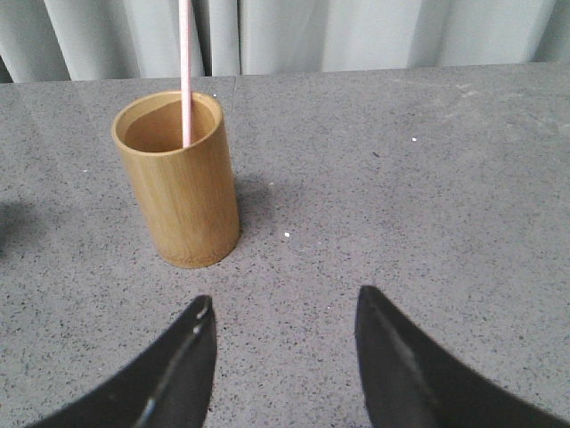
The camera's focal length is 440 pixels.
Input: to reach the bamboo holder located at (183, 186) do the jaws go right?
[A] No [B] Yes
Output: [A]
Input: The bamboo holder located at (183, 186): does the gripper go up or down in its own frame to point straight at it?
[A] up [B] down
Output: [B]
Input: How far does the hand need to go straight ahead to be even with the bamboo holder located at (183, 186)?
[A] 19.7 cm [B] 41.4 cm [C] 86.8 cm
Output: [A]
